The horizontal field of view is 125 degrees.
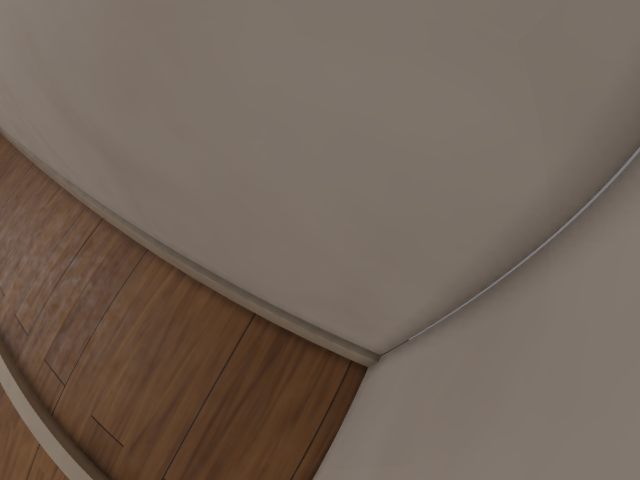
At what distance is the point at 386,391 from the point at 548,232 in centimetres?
37.9

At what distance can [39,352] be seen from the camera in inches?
25.76

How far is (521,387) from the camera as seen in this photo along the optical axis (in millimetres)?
131

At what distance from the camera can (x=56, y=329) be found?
2.324 feet

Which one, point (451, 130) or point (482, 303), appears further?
point (482, 303)

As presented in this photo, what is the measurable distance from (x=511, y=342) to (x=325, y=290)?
1.007 feet

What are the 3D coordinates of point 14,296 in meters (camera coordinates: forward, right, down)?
(0.737, -1.291, 0.239)

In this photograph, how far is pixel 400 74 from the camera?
136 millimetres

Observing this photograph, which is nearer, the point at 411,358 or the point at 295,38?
the point at 295,38

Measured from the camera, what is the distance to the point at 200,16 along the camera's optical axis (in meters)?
0.147

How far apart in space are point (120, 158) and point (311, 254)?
1.219 feet

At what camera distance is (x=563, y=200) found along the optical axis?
0.139m

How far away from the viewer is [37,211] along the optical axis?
3.111 ft

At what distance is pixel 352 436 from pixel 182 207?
0.525 m

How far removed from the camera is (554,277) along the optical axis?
14.7 centimetres

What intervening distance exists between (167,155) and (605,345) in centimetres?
43.3

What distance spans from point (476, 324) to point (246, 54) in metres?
0.292

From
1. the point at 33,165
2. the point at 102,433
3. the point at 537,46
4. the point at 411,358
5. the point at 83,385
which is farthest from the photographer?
the point at 33,165

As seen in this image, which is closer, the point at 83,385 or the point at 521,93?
the point at 521,93

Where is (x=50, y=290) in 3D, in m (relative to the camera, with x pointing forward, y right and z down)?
(0.775, -1.031, 0.193)

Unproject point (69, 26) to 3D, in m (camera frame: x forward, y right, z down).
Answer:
(0.182, -0.288, -0.246)

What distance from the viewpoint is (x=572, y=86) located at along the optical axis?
0.292ft

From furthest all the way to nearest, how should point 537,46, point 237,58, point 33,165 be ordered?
point 33,165
point 237,58
point 537,46
